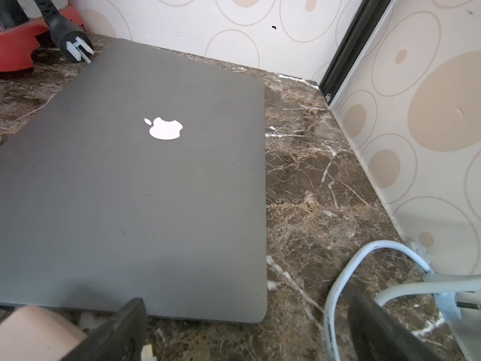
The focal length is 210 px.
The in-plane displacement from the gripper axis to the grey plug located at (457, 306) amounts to 22.2 centimeters right and 11.9 centimeters down.
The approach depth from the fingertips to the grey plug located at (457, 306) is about 8.8 centimeters.
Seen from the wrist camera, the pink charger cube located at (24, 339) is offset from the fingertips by 9.6 centimeters left.
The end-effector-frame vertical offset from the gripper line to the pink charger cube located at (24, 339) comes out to 0.5 centimeters down.
